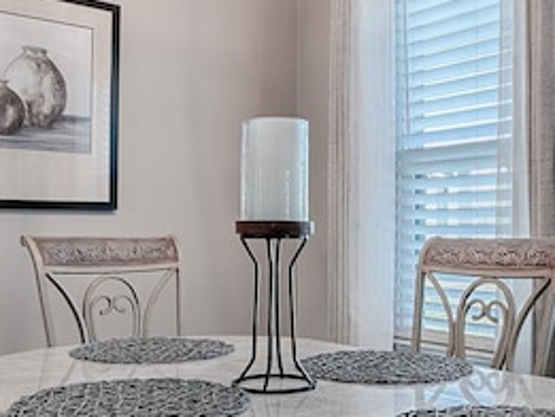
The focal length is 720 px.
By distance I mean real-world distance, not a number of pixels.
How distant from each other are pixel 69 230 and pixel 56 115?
44cm

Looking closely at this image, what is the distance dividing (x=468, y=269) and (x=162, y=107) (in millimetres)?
1728

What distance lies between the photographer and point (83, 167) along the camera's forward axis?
2941 mm

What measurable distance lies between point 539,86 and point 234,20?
1.59 m

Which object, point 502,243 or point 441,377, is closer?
point 441,377

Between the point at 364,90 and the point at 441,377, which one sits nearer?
the point at 441,377

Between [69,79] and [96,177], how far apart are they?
0.38m

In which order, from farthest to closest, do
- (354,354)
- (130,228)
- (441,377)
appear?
(130,228) → (354,354) → (441,377)

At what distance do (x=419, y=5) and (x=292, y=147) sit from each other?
198 centimetres

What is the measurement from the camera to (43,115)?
2.86m

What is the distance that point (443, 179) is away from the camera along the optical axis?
2886 mm

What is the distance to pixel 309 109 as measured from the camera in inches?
140

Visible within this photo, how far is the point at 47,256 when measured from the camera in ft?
7.20

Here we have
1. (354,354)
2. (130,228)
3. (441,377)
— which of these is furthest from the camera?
(130,228)

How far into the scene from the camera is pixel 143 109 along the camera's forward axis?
3.13m

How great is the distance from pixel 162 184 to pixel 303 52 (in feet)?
3.33

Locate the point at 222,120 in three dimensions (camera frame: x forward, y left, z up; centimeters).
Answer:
(335, 24, 39)

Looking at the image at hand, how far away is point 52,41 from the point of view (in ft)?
9.49

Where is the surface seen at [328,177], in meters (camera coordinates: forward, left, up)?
(3.28, -0.24, 0.13)

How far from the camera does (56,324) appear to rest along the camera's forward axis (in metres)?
2.83

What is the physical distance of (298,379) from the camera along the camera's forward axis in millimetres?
1433

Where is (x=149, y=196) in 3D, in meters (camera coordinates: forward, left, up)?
(3.12, 0.52, 0.04)

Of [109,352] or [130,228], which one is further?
[130,228]
